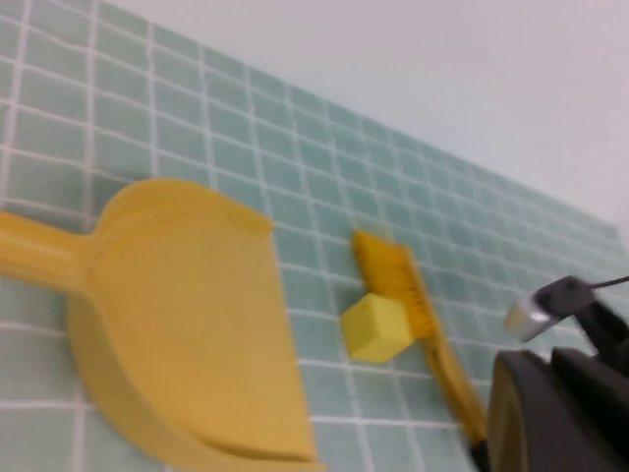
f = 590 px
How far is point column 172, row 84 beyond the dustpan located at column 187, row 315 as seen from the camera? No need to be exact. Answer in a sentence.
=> The range offset of point column 172, row 84 beyond the dustpan located at column 187, row 315 is 16 cm.
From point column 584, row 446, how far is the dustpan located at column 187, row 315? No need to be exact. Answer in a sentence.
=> Point column 584, row 446 and the dustpan located at column 187, row 315 sit about 34 cm from each other.
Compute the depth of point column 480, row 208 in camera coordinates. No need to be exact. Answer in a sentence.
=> In camera coordinates, point column 480, row 208 has a depth of 82 cm.
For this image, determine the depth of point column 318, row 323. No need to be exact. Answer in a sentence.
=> Relative to the camera, point column 318, row 323 sits at a depth of 48 cm.
